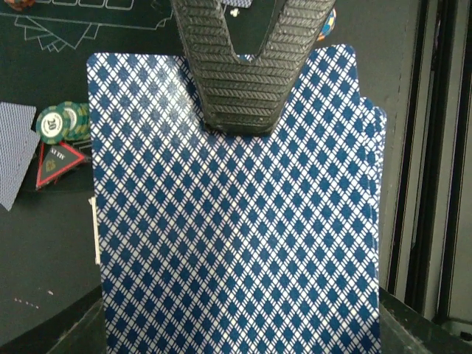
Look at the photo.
Query: How wide should I open the fingers to get around the green chip seen at 53,123? I need it in mm. Return JSON.
Result: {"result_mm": 36}
Query: What's the camera depth reading for the green chip seen at 53,123? I need it in mm. Return JSON.
Result: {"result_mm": 295}
